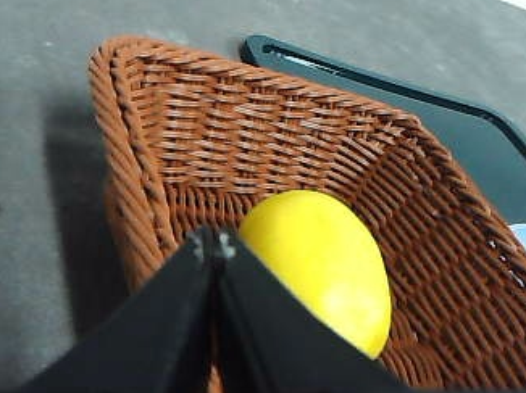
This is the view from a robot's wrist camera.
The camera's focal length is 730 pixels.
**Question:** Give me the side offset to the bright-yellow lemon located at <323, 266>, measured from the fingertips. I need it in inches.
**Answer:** Right 1.5 in.

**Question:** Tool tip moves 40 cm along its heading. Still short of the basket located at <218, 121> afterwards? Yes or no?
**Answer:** No.

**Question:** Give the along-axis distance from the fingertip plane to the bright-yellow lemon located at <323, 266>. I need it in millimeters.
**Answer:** Around 100 mm.

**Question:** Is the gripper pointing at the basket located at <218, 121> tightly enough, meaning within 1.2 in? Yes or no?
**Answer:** No.

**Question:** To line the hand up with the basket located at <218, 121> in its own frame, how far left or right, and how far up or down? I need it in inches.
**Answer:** Right 0.1 in, then down 2.2 in.

